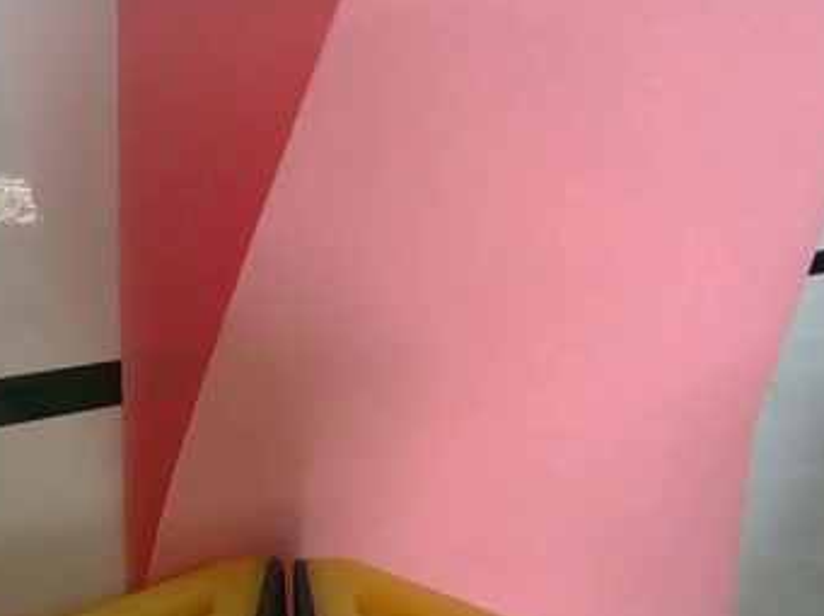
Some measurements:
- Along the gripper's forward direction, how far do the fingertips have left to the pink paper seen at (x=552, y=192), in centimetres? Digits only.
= 2.8
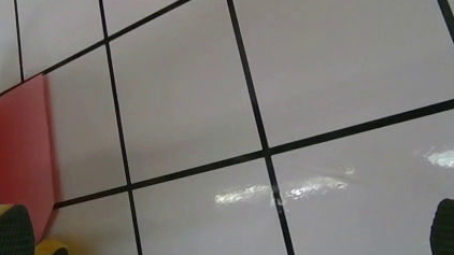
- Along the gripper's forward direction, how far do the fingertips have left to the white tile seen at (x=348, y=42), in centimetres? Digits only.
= 11.9
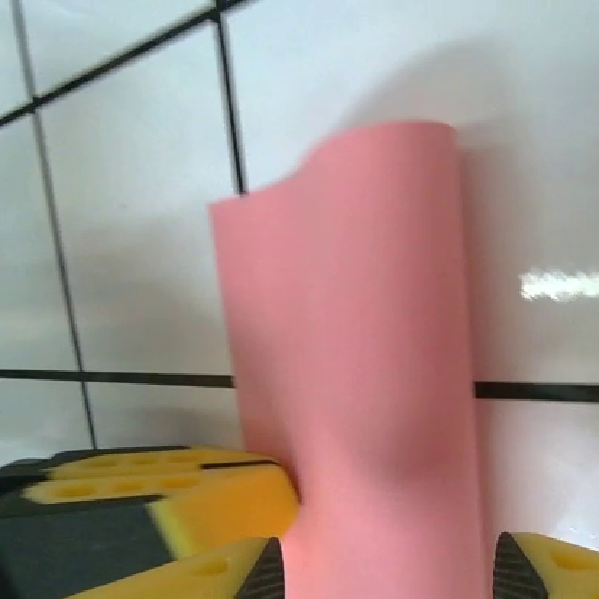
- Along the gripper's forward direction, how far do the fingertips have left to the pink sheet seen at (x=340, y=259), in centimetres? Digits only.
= 4.7
